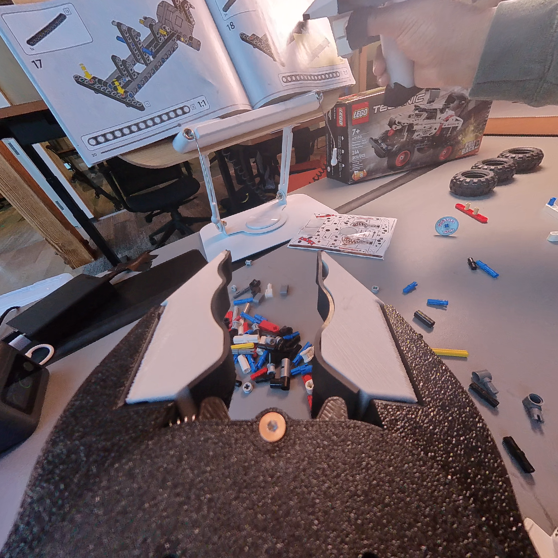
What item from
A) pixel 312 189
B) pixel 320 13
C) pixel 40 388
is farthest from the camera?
pixel 312 189

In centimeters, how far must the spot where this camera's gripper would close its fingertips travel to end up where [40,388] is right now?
26.6

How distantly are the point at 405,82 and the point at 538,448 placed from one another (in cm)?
38.1

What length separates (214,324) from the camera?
84mm

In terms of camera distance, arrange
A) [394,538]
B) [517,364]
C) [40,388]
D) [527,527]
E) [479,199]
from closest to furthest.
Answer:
1. [394,538]
2. [527,527]
3. [517,364]
4. [40,388]
5. [479,199]

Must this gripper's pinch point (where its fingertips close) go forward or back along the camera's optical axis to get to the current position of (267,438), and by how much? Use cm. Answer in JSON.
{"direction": "back", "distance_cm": 10.1}

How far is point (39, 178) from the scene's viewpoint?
222.9cm

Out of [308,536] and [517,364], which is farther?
[517,364]

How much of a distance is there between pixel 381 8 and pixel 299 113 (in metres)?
0.121

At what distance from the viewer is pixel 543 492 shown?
11.9 centimetres

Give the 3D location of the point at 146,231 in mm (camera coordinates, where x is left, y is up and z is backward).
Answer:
(1372, 487, -2416)

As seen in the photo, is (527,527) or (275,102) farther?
(275,102)

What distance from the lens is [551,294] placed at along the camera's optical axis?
204 millimetres

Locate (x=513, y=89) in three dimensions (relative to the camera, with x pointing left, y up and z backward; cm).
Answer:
(-24.2, 19.6, -24.2)

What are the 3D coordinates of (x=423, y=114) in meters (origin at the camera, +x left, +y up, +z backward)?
(-0.259, 0.294, -0.419)

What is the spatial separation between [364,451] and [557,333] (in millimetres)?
233

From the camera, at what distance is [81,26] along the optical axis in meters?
0.210

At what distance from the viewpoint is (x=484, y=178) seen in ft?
1.105

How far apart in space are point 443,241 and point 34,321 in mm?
504

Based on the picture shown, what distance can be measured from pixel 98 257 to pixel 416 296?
2606mm

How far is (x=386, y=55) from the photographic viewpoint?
0.286 meters

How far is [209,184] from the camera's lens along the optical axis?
328 millimetres

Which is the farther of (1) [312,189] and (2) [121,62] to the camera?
(1) [312,189]

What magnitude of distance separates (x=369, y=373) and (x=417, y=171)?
531 millimetres

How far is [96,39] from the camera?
215 mm

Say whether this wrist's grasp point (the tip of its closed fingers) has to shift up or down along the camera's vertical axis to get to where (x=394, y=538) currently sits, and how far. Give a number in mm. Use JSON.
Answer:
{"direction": "down", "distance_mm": 57}

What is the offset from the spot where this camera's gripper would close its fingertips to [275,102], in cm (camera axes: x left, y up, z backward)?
(0.4, 21.3, -14.8)
